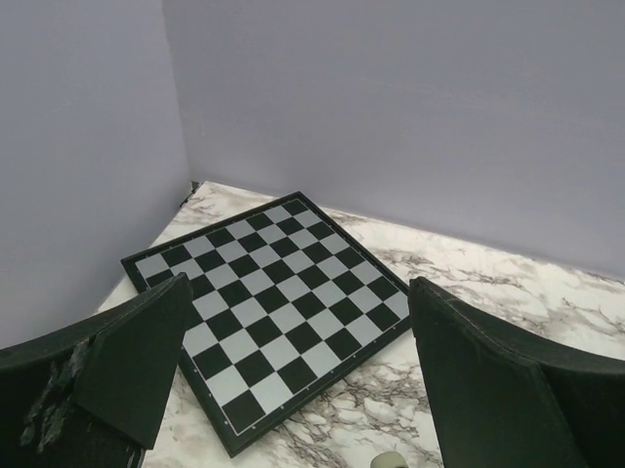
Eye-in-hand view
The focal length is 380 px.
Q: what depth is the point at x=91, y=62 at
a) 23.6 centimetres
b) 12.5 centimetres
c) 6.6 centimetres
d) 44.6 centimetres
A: d) 44.6 centimetres
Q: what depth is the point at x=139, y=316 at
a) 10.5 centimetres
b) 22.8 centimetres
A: a) 10.5 centimetres
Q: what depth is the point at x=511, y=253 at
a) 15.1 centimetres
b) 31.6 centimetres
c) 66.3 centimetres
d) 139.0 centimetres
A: c) 66.3 centimetres
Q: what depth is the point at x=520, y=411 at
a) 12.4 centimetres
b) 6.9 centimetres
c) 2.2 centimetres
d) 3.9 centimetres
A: b) 6.9 centimetres
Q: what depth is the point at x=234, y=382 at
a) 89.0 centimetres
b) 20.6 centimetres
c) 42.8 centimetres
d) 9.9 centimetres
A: c) 42.8 centimetres
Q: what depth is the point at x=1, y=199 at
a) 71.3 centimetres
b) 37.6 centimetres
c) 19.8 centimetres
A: b) 37.6 centimetres
